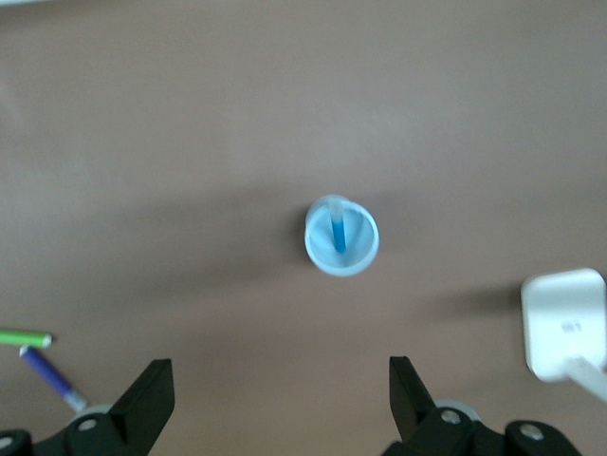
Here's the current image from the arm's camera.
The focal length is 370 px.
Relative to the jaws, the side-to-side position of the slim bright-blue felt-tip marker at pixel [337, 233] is 0.055 m to the right.
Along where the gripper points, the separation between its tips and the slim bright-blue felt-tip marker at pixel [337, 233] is 0.320 m.
